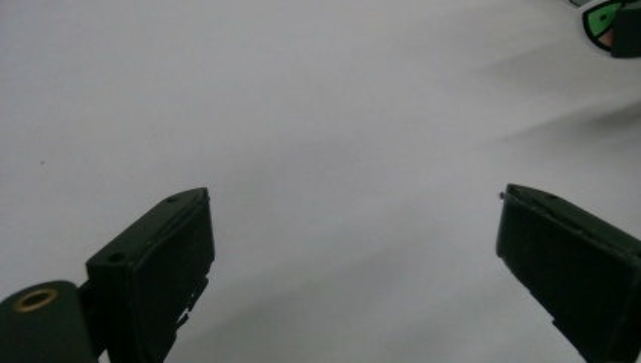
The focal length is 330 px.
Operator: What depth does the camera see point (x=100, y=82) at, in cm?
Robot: About 19.4 cm.
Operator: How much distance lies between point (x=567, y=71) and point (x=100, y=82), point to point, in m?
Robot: I'd say 0.298 m.
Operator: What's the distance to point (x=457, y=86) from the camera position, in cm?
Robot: Around 20.4 cm.
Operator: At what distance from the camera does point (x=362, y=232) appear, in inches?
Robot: 5.6 in.
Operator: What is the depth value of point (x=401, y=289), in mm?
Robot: Point (x=401, y=289) sits about 129 mm away.
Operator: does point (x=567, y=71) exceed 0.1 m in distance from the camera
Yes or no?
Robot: Yes
